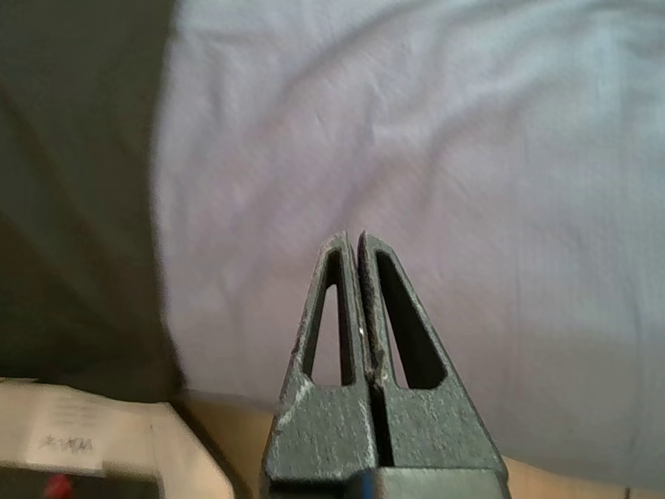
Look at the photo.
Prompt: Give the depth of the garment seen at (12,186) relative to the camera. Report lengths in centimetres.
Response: Maybe 29.5 cm.

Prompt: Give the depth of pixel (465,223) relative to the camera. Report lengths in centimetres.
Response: Maybe 26.5 cm.

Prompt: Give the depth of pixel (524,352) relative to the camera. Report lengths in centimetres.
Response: Maybe 24.5 cm.

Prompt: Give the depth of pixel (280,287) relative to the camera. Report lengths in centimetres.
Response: Maybe 26.9 cm.

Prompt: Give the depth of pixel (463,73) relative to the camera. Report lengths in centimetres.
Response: Maybe 30.5 cm.

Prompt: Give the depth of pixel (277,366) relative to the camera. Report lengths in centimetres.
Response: Maybe 26.7 cm.

